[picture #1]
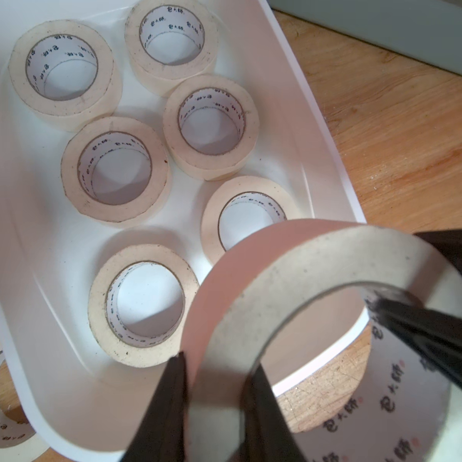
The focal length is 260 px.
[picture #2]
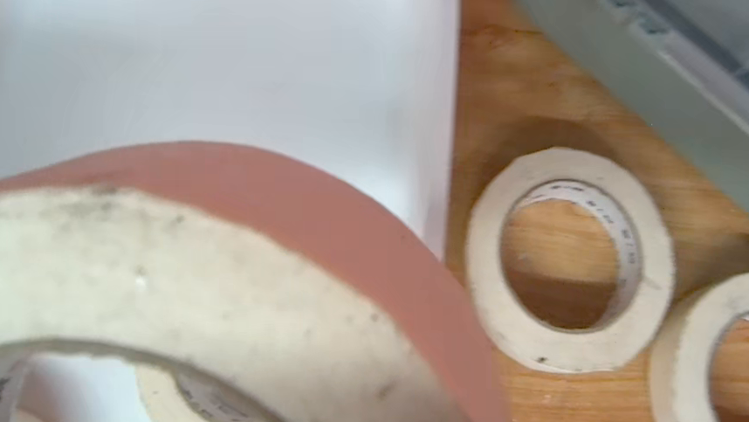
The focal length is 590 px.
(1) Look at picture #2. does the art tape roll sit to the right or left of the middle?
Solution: right
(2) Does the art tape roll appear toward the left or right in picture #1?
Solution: left
